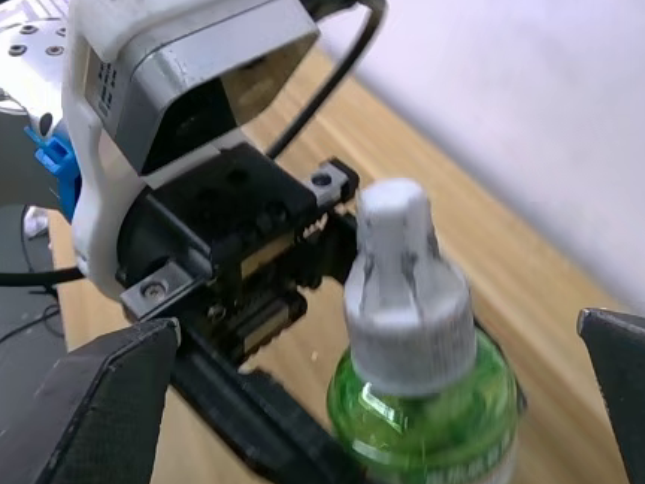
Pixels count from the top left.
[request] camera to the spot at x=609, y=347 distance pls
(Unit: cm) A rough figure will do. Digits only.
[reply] 9
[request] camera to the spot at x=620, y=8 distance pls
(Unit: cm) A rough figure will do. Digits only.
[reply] 28
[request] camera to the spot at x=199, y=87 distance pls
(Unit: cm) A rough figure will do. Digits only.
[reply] 11
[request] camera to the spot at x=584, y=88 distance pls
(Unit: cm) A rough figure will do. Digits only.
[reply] 33
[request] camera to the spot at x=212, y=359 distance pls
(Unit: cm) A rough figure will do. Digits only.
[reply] 14
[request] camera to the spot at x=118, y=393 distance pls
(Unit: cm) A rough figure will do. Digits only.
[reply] 8
